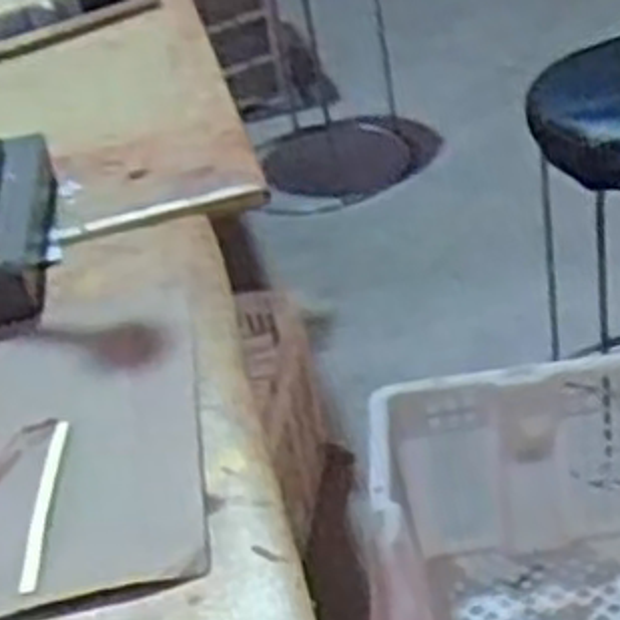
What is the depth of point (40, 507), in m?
0.484
